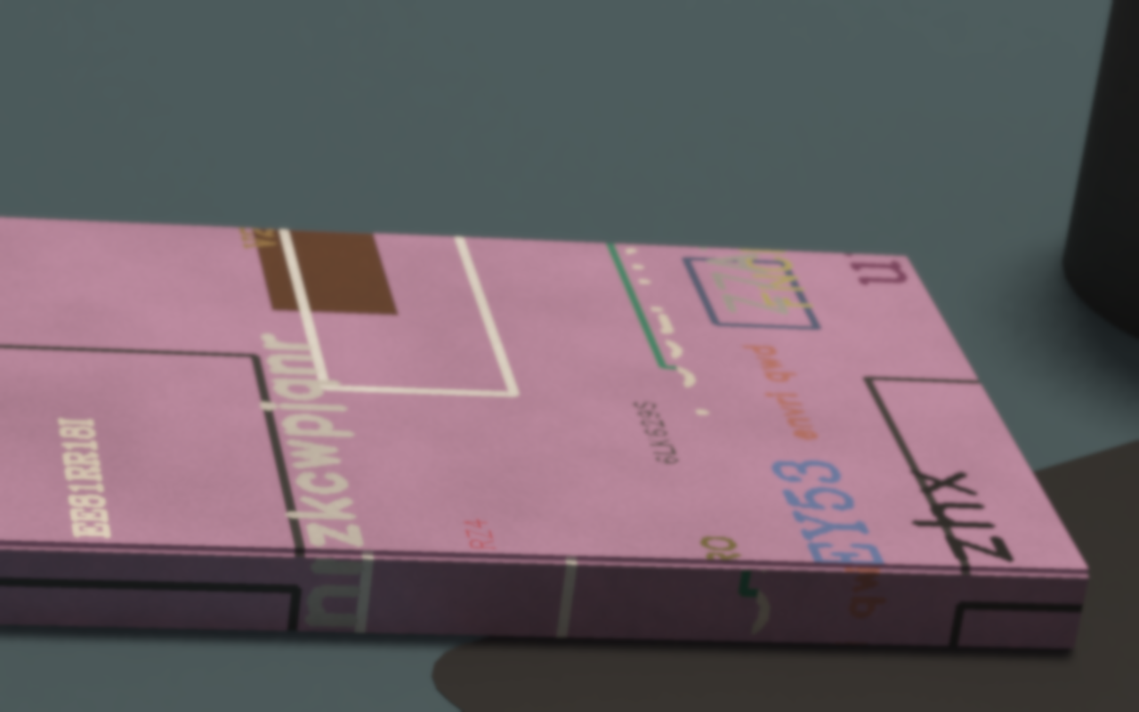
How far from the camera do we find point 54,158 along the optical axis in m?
0.769

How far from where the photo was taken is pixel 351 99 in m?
0.815

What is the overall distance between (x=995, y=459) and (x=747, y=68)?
0.674 feet

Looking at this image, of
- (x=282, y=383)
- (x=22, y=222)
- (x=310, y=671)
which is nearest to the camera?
(x=310, y=671)

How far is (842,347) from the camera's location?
2.304ft

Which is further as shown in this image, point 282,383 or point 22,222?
point 22,222

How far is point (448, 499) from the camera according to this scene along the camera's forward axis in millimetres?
633

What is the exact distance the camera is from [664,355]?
2.265ft

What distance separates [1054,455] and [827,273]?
0.055m

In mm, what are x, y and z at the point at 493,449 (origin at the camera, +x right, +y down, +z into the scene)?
(-12, 15, 650)

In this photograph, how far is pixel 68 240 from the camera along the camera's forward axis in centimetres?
70.2

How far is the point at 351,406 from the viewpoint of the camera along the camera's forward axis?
2.159 feet

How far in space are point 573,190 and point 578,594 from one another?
0.177 metres

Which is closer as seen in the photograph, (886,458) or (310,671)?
(310,671)

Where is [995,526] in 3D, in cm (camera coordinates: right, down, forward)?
(6.8, 2.7, 64.8)

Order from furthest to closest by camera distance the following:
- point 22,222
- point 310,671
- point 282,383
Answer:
point 22,222 → point 282,383 → point 310,671

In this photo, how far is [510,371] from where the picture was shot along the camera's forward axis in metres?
0.677

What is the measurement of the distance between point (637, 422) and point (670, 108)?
177 mm

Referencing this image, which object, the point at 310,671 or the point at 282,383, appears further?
the point at 282,383

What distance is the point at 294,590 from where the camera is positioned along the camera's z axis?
24.19 inches

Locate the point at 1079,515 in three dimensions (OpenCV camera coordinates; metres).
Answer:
(0.086, 0.027, 0.686)

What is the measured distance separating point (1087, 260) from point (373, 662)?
209 mm
